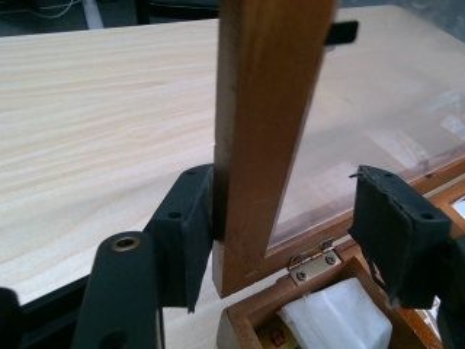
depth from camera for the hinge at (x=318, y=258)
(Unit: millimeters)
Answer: 138 millimeters.
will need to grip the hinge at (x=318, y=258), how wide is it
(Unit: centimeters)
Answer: 1.1 centimeters.
